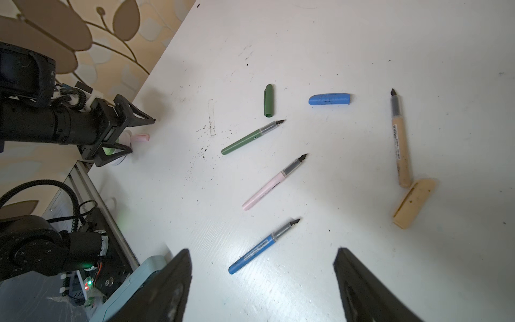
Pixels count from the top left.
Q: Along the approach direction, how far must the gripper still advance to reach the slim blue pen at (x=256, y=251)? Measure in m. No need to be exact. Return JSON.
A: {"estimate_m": 0.10}
